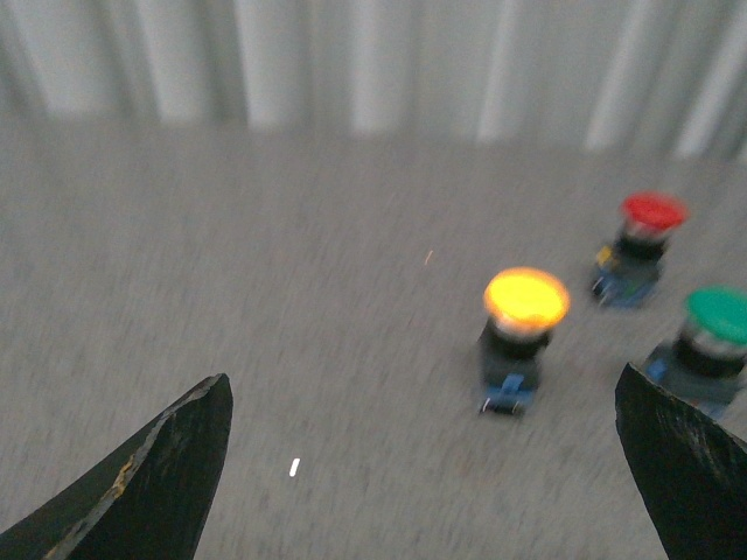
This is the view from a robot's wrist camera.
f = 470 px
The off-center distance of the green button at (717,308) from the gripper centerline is 152 millimeters right.
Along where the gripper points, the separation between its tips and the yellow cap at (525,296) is 113 millimeters.
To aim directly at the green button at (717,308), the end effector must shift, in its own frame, down.
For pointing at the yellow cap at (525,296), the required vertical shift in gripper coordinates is down.
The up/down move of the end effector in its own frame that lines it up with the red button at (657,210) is 34 millimeters down.
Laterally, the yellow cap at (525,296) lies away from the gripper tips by 64 millimeters right.
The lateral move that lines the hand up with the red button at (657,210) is 170 millimeters right.
